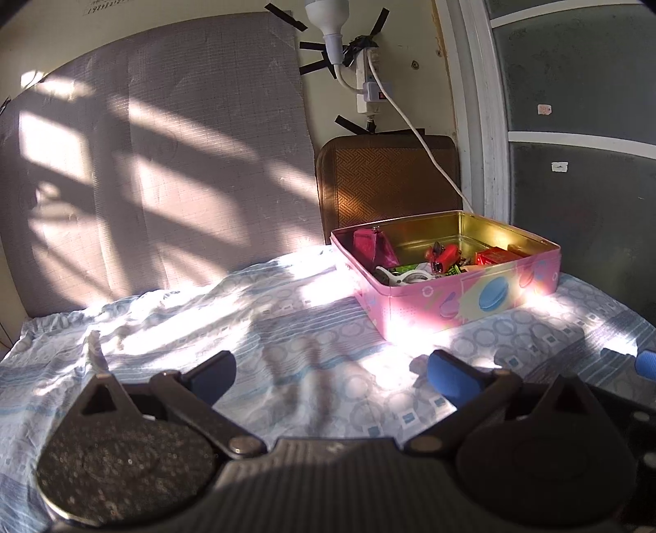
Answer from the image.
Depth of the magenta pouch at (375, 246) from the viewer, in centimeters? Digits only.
49.5
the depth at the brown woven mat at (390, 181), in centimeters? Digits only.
63.4
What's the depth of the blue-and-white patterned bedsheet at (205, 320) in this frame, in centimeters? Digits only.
45.8
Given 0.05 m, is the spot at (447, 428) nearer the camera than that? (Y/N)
N.
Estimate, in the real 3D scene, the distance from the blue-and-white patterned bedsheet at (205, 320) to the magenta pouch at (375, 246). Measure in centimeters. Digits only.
30.1
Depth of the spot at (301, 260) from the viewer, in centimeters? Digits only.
63.4
